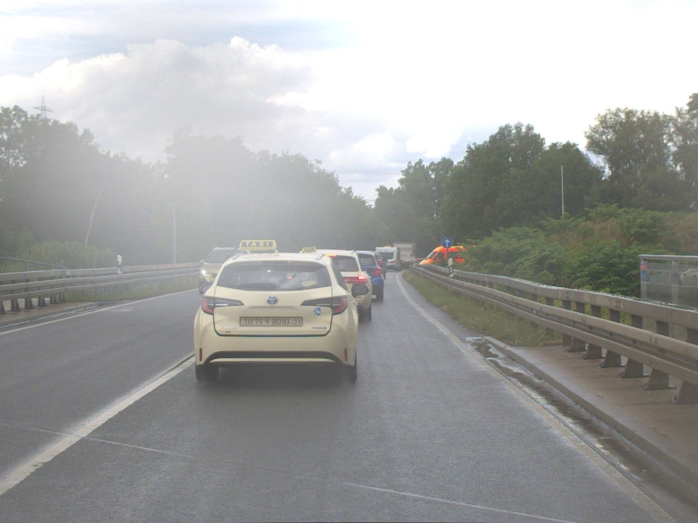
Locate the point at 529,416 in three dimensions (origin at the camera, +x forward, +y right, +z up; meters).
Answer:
(13.18, 1.59, -1.36)

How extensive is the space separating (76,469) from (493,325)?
1848cm

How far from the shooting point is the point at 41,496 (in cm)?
887

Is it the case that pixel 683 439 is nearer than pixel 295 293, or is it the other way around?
pixel 683 439

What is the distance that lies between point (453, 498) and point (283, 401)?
587 centimetres

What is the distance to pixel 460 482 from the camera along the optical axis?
373 inches

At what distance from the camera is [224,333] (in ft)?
50.0

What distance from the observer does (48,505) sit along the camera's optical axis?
27.9ft

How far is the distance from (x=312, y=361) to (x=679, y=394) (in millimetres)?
3662

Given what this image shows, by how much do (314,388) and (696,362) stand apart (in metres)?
4.66

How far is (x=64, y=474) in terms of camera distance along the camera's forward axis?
981 centimetres

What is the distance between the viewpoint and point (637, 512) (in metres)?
8.46

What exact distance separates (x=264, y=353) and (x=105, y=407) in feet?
6.77

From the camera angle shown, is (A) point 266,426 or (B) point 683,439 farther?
(A) point 266,426

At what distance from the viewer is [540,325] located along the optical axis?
25798mm

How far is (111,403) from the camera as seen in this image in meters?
14.1

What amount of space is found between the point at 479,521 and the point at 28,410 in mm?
6406

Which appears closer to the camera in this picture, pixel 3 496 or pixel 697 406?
pixel 3 496

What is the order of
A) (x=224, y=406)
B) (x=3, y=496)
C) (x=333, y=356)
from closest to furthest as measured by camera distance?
(x=3, y=496) < (x=224, y=406) < (x=333, y=356)

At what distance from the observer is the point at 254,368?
15.3m

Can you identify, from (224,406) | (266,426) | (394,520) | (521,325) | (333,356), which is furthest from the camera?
(521,325)

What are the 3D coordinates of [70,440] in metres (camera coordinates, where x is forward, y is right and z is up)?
(11.52, -2.14, -1.37)

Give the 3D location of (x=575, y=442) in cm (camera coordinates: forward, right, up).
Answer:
(1143, 173, -137)
